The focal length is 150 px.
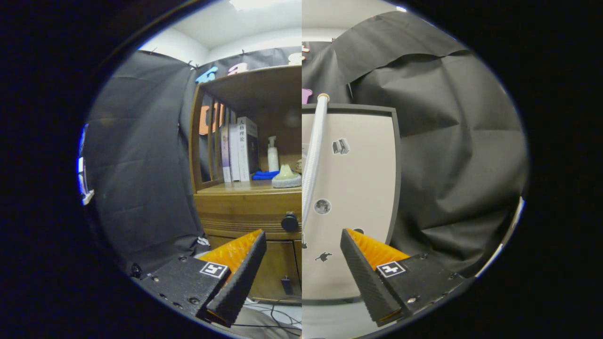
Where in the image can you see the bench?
(236, 188)

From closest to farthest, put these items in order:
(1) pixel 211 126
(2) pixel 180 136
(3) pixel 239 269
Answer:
(3) pixel 239 269
(1) pixel 211 126
(2) pixel 180 136

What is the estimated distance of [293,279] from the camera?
0.35m

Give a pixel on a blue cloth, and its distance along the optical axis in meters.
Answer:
(264,175), 0.555 meters

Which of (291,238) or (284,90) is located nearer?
(291,238)

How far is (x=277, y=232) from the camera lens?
345mm

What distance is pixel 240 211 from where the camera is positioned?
0.34m

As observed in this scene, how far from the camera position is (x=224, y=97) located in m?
0.45

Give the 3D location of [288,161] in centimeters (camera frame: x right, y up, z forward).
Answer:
(-8.2, 5.0, 69.6)

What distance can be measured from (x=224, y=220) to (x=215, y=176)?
209mm

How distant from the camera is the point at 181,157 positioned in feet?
3.21

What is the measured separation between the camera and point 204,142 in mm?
1002

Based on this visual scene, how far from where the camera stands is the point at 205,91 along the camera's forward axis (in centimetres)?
35.4

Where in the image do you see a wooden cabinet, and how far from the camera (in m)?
(245, 221), 0.341 m

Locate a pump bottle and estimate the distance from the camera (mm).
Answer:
[272,154], 636 mm

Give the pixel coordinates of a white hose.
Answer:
(313, 155)

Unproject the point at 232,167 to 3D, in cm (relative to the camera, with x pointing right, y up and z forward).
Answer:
(-27.3, 1.4, 52.4)

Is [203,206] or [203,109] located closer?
[203,206]

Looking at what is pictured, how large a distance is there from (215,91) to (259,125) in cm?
31.6

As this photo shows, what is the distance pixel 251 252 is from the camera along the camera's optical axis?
9.4cm

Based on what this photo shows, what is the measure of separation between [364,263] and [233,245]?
0.330 ft

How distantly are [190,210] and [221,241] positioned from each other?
1084 millimetres
